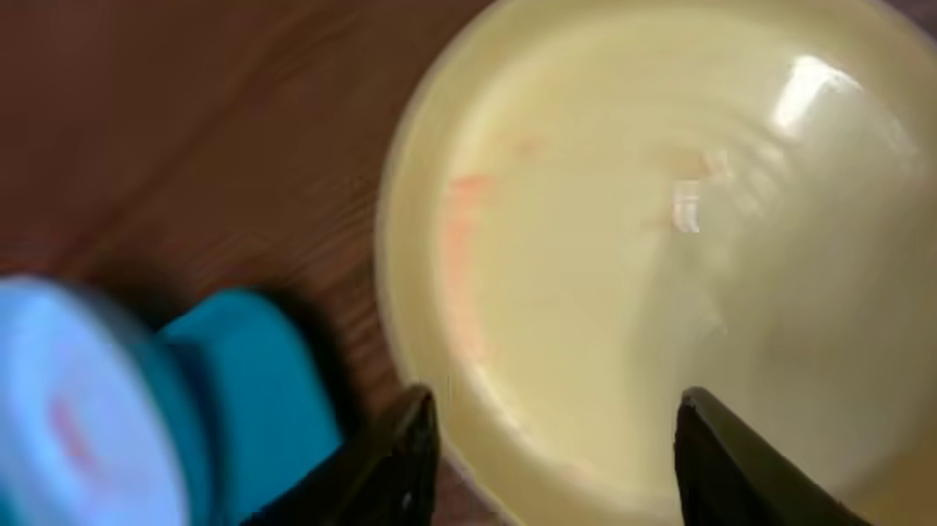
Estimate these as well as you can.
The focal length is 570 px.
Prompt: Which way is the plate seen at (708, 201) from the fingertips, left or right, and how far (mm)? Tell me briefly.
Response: Looks like 45mm to the right.

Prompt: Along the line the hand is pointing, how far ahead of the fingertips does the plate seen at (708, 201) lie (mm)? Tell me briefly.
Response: Approx. 82mm.

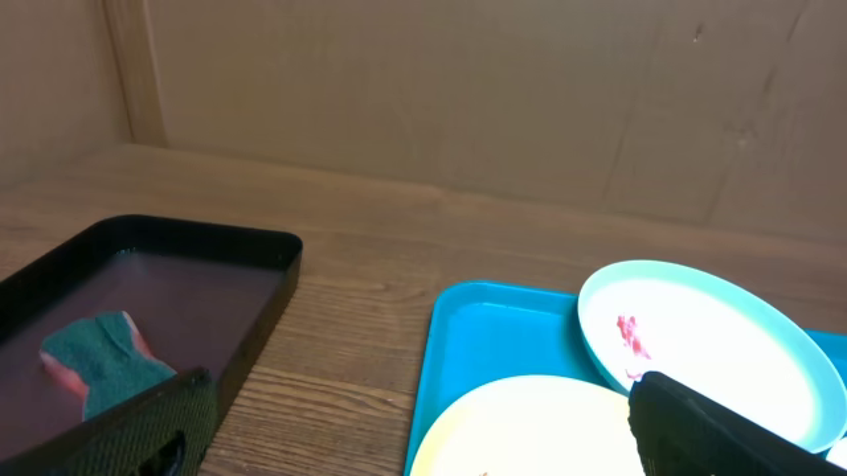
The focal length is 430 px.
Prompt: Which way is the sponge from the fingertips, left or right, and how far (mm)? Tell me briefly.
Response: Looks like 203mm to the left.

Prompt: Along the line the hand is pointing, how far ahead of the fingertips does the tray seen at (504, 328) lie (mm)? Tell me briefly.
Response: Approx. 222mm.

